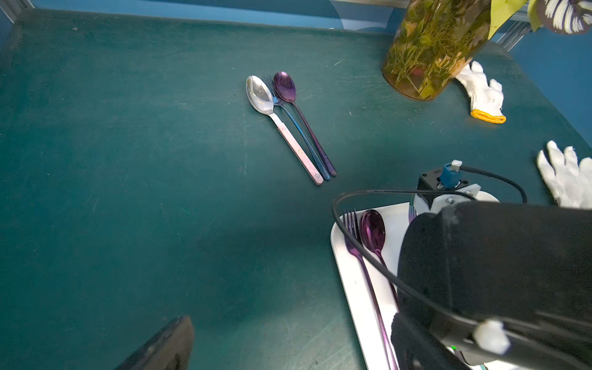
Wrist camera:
In image pixel coordinates, with x growing rightward, does the silver spoon @ column 257, row 91 have a larger x value than the purple fork @ column 350, row 219?
A. no
B. yes
A
If a waterline drawn on the image rose steadily from its bottom edge, which of the silver spoon @ column 257, row 91 or the purple fork @ column 350, row 219 would it reach first?
A. the purple fork
B. the silver spoon
A
Would choosing the silver spoon @ column 257, row 91 be an error if the request was for whichever of the silver spoon @ column 257, row 91 and the purple fork @ column 350, row 219 is further right in the image?
A. no
B. yes
B
